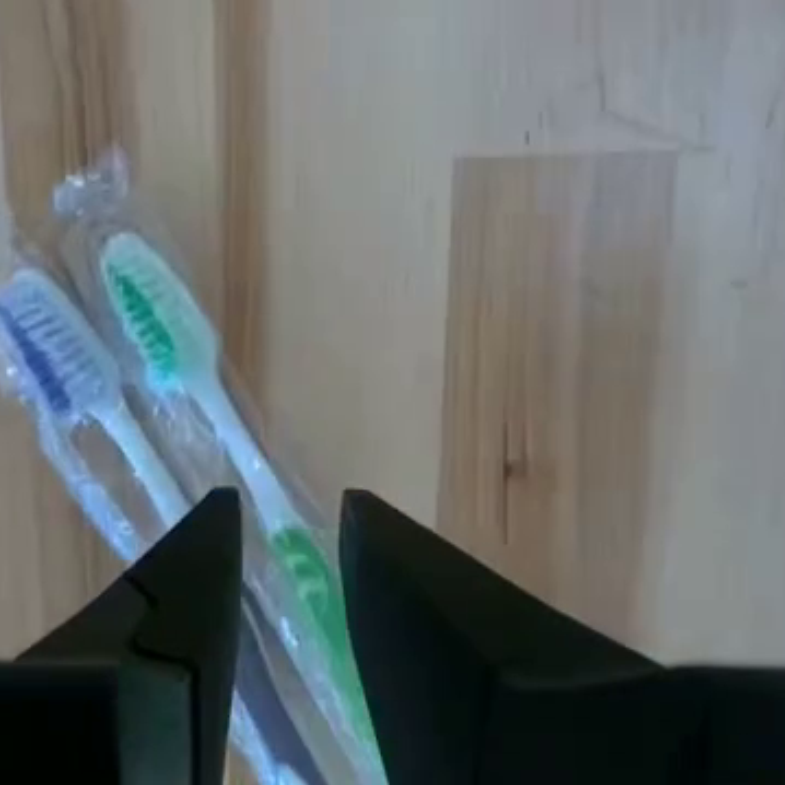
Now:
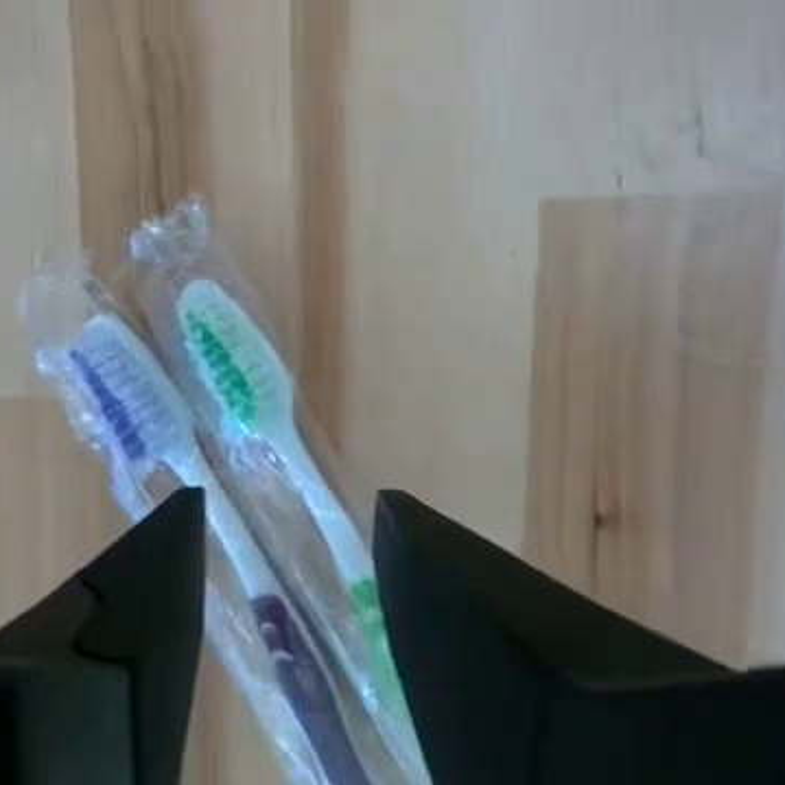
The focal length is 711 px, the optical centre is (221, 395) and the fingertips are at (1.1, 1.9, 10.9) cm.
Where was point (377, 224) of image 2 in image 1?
[296, 179]
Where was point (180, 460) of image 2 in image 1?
[106, 412]
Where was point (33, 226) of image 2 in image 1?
out of view
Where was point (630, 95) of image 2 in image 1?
[538, 54]
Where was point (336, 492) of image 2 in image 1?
[259, 443]
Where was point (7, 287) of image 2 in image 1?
out of view
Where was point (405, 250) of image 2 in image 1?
[324, 205]
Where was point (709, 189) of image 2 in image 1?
[611, 149]
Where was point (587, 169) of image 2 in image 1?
[497, 128]
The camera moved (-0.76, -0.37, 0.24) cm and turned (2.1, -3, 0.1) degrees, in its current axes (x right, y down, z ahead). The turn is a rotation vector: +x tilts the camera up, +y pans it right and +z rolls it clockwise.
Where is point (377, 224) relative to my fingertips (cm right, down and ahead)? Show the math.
Same point in image 1: (296, 179)
Lens distortion: small
With the camera's turn undone = (296, 179) rotated by (-2.1, 3, -0.1) degrees = (333, 206)
Shift in x = 333 - 377 = -44 px
Pixels from centre = 333 - 221 = 112 px
Depth = (focal length * move right - pixels from centre * move ahead) / shift = (711 * (-0.76) - 112 * 0.24) / (-44) = (-540.36 - 26.88) / (-44) = -567.24 / (-44) = 12.9 cm
Right of the camera = (x - centre x) * depth / focal length = (377 - 221) * 12.9 / 711 = 2.8 cm
Down from the camera = (y - centre y) * depth / focal length = (224 - 395) * 12.9 / 711 = -3.1 cm
From the fingertips = (right, down, depth) - fingertips = (2.8, -3.1, 12.9) - (1.1, 1.9, 10.9) = (1.7, -5.0, 2.0) cm
Between the fingers? no
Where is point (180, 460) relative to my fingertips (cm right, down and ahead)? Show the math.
Same point in image 1: (106, 412)
Lens distortion: small
With the camera's turn undone = (106, 412) rotated by (-2.1, 3, -0.1) degrees = (144, 438)
Shift in x = 144 - 180 = -36 px
Pixels from centre = 144 - 221 = -77 px
Depth = (focal length * move right - pixels from centre * move ahead) / shift = (711 * (-0.76) - (-77) * 0.24) / (-36) = (-540.36 - (-18.48)) / (-36) = -521.88 / (-36) = 14.5 cm
Right of the camera = (x - centre x) * depth / focal length = (180 - 221) * 14.5 / 711 = -0.8 cm
Down from the camera = (y - centre y) * depth / focal length = (460 - 395) * 14.5 / 711 = 1.3 cm
From the fingertips = (right, down, depth) - fingertips = (-0.8, 1.3, 14.5) - (1.1, 1.9, 10.9) = (-1.9, -0.6, 3.6) cm
Between the fingers? no
